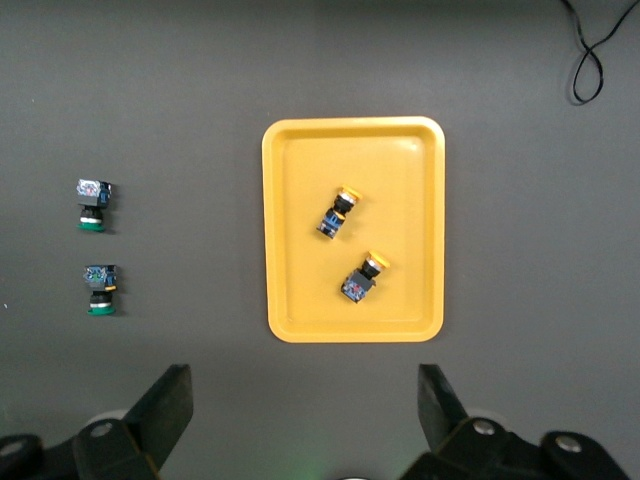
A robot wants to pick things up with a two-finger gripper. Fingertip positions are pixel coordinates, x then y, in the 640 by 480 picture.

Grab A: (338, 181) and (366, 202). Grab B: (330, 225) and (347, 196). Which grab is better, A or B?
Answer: A

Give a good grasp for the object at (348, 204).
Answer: [[325, 201], [352, 220]]

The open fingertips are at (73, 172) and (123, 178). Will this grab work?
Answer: No

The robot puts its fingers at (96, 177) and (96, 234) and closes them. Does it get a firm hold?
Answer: Yes

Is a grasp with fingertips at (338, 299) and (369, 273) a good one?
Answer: No

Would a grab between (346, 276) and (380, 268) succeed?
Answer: No

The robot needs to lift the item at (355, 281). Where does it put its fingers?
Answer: [[349, 263], [377, 287]]

